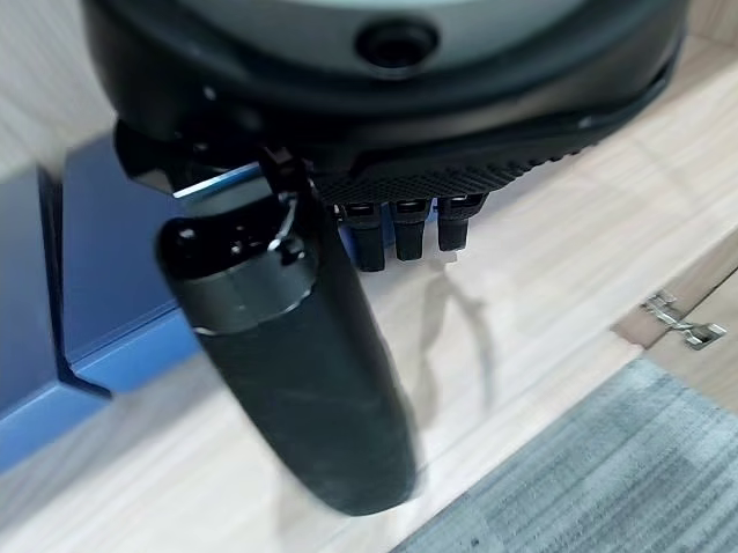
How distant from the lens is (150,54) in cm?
4.3

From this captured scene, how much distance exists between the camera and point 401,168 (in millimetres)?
61

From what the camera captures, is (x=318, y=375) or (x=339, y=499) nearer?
(x=318, y=375)

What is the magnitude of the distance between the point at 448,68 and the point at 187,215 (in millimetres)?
46

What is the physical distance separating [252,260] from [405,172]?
0.102ft

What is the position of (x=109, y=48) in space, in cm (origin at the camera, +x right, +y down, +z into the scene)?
(-3.3, -2.9, 4.5)

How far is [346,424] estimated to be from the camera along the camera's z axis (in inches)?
2.79

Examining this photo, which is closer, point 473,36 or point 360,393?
point 473,36

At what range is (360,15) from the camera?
0.04 metres

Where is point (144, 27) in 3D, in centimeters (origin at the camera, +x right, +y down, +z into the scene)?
(-2.6, -2.9, 4.1)

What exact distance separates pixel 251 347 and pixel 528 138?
0.05m

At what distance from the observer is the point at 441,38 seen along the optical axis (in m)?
0.05

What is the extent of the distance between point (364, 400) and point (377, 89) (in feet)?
0.18

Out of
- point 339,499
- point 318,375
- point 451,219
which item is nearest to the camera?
point 318,375

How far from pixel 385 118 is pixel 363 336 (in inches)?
1.46

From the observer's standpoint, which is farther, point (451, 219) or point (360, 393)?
point (451, 219)

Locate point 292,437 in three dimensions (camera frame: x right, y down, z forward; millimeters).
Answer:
(-15, 32, 69)

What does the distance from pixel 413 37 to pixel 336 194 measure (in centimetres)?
3.2

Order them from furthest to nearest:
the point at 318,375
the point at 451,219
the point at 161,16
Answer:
the point at 451,219 → the point at 318,375 → the point at 161,16

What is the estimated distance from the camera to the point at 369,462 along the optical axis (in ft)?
0.27

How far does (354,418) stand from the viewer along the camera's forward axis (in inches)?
2.78

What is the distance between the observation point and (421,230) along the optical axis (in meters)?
0.15

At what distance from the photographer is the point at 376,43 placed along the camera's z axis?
0.146 ft
